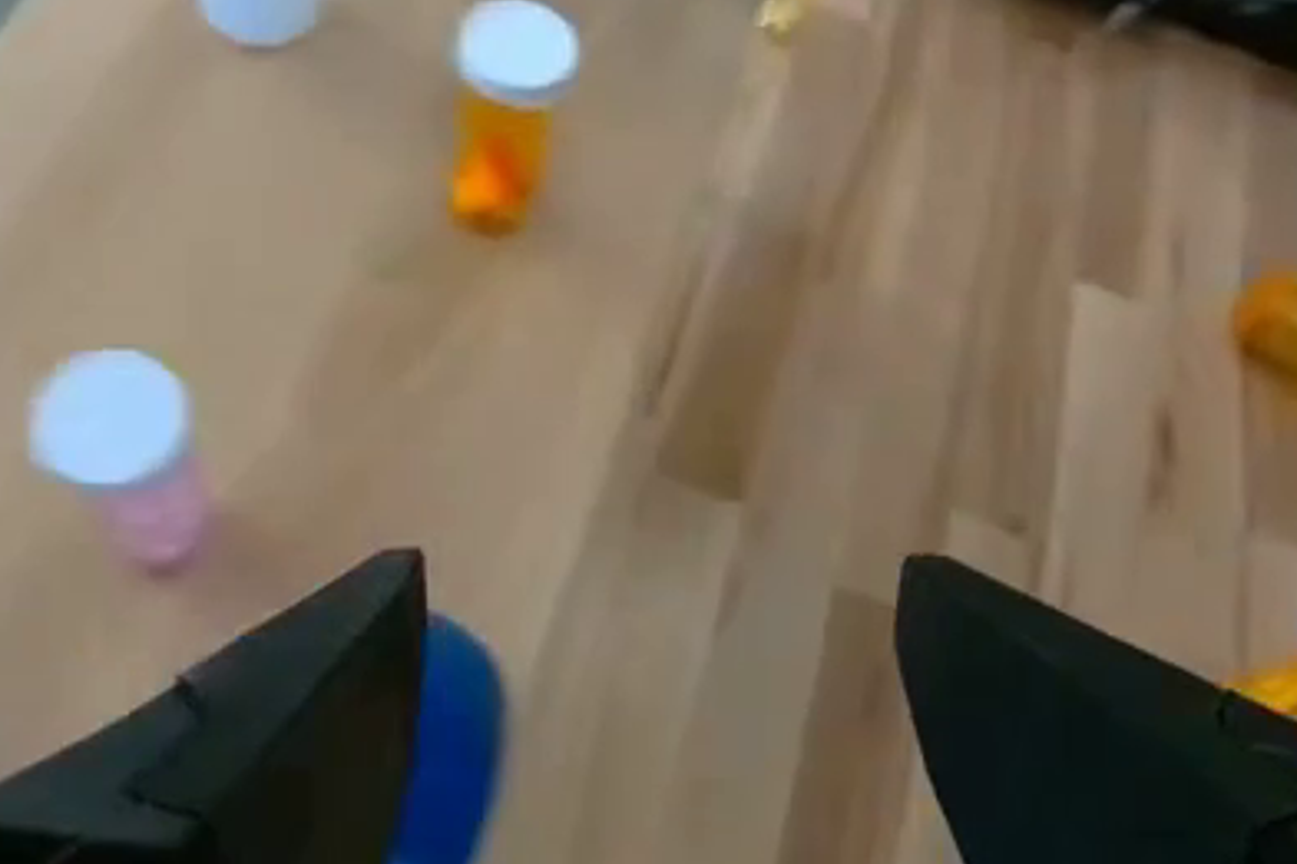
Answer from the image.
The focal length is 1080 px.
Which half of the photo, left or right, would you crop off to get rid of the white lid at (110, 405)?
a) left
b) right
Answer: a) left
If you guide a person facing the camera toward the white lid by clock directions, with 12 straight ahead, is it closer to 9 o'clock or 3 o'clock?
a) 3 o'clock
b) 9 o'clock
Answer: a) 3 o'clock
